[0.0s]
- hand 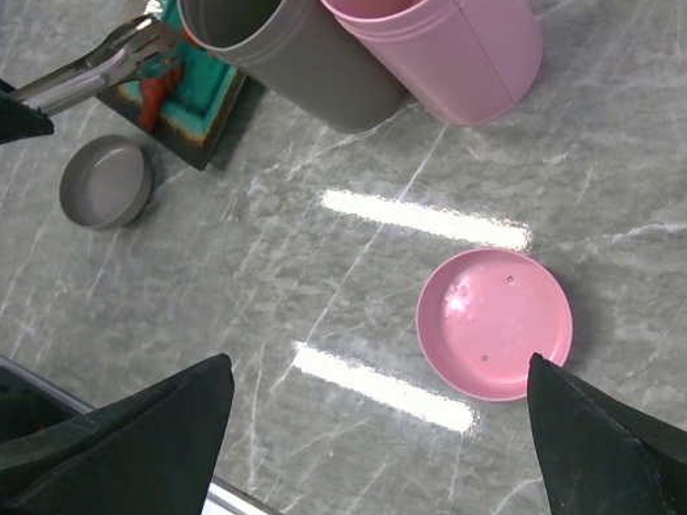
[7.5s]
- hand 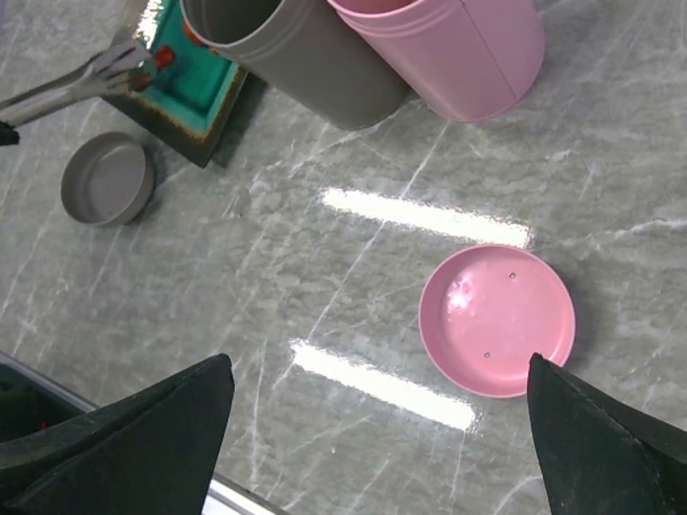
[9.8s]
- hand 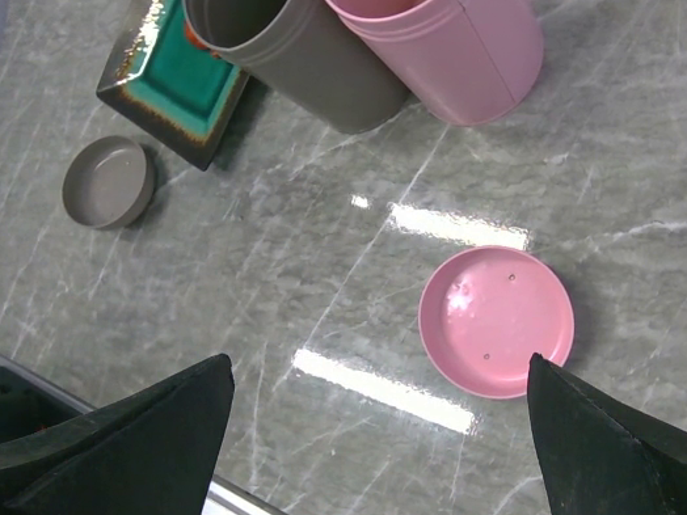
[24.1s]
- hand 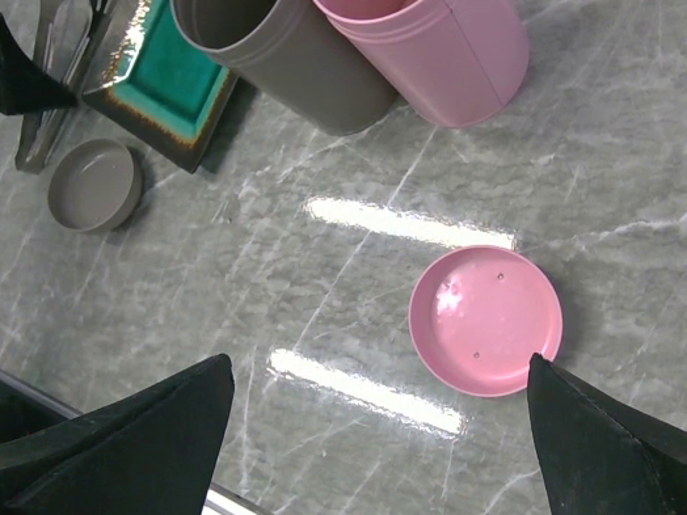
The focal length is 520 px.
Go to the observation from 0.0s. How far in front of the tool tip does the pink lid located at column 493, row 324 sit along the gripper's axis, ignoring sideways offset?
Around 0.155 meters
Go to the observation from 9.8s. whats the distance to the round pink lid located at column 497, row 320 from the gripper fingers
Around 0.253 meters
